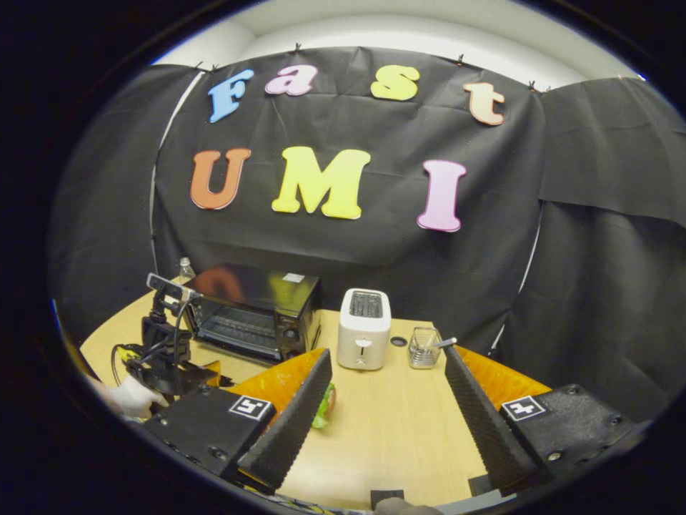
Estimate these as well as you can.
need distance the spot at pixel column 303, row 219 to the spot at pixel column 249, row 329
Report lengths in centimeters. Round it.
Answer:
48cm or so.
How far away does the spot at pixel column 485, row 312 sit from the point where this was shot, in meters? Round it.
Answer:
0.80m from the camera.
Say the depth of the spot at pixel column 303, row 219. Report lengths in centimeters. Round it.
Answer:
It's 84cm away.
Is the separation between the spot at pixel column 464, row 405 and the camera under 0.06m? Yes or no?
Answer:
No.
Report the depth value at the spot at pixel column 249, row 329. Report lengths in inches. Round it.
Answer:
Somewhere near 22in.
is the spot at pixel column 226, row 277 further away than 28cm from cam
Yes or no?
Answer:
Yes.
